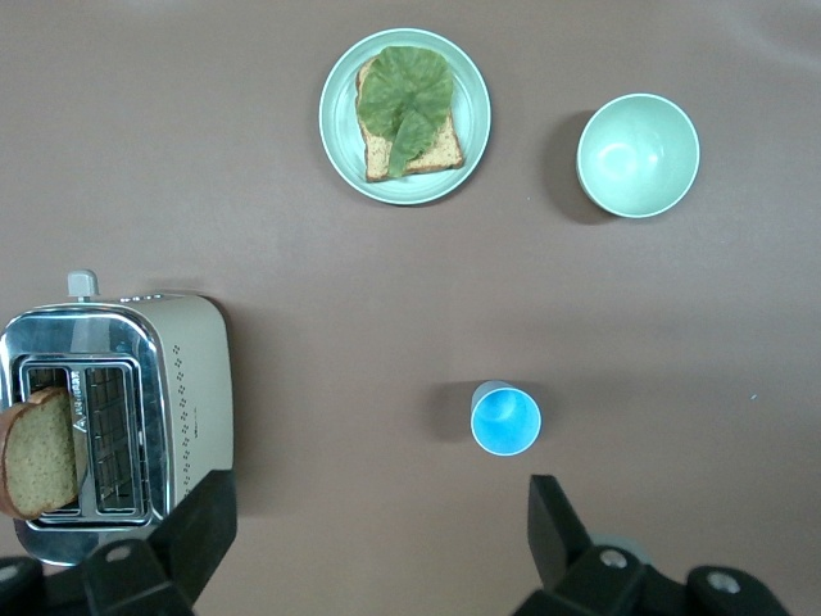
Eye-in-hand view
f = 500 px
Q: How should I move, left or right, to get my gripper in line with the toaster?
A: Left.
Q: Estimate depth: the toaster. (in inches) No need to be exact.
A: 18 inches.
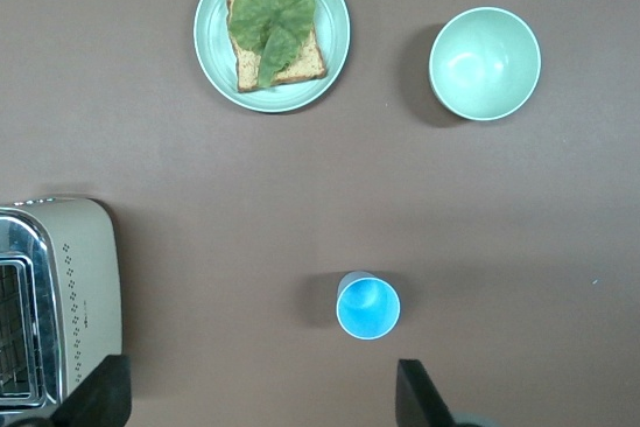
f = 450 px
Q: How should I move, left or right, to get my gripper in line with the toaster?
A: Left.
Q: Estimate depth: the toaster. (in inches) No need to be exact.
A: 18 inches.
